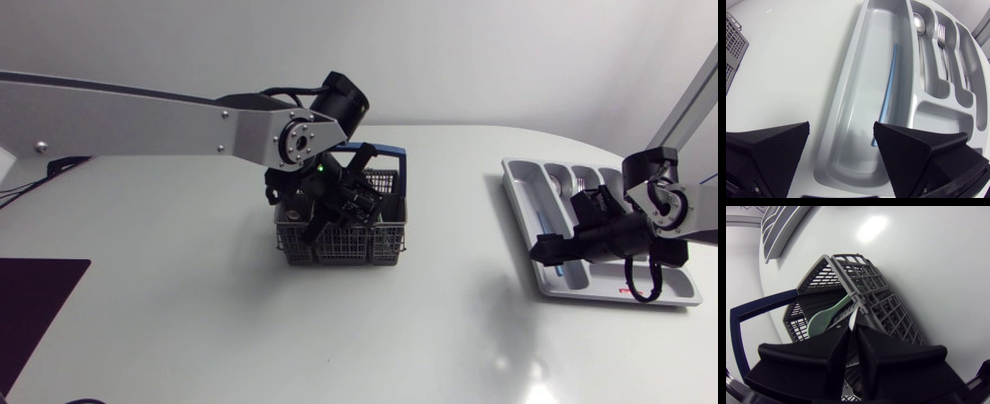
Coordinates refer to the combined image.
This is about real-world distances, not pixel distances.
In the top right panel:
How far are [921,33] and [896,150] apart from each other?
0.249m

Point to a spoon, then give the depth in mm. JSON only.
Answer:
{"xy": [921, 33], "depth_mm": 215}

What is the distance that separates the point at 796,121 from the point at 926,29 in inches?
12.15

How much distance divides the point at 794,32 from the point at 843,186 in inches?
10.88

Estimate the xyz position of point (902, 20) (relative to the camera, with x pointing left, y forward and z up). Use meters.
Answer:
(-0.096, 0.207, 0.156)

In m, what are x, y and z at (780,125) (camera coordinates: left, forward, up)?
(0.111, 0.153, -0.040)

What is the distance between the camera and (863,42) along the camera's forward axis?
7.49 inches

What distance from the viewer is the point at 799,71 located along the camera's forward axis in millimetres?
181

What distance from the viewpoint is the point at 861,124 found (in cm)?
16.2

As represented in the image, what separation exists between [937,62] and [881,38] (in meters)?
0.114

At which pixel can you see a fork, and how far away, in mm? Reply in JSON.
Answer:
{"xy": [942, 40], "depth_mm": 221}

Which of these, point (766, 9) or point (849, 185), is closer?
point (849, 185)

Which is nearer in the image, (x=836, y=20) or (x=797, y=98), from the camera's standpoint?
(x=797, y=98)

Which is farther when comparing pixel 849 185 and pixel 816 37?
pixel 816 37

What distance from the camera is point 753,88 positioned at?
6.50 inches

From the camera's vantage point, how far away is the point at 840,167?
141 mm

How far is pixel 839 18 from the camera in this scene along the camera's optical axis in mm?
226

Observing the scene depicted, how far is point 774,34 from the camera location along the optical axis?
20.5 centimetres

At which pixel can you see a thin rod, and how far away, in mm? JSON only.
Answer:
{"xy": [888, 94], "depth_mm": 176}

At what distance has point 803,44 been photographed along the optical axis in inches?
7.81
